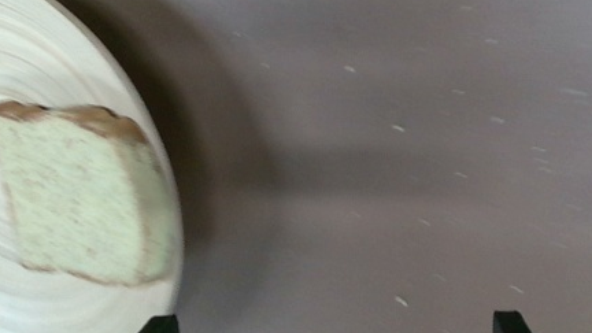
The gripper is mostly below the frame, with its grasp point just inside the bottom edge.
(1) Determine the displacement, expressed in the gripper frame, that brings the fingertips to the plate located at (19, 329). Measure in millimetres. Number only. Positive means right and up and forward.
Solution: [-271, -131, 248]
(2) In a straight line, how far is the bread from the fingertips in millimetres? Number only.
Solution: 216
